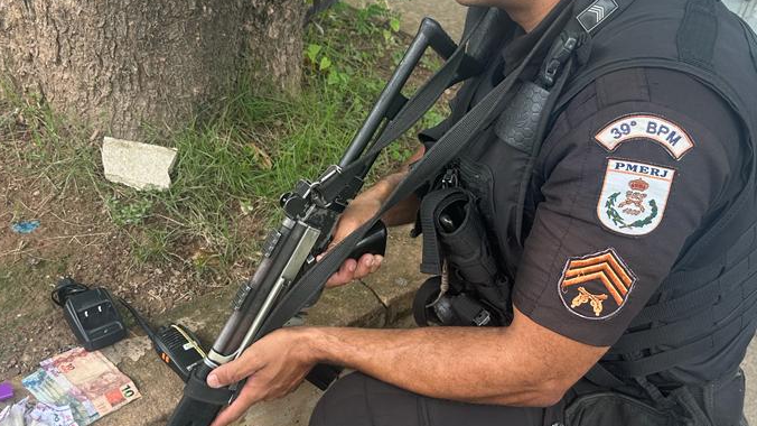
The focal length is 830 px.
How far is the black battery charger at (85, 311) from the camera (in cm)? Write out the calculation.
Opposite edges: (71, 279), (111, 346)
Real span ≈ 17.4 cm
Apparent span = √((111 − 71)² + (346 − 279)²) = 78 px
Depth = focal length × real span / apparent span = 830 × 17.4 / 78 = 185.2 cm
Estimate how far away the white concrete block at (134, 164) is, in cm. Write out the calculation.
Opposite edges: (100, 155), (174, 167)
Real span ≈ 20.4 cm
Apparent span = √((174 − 100)² + (167 − 155)²) = 75 px
Depth = focal length × real span / apparent span = 830 × 20.4 / 75 = 225.8 cm
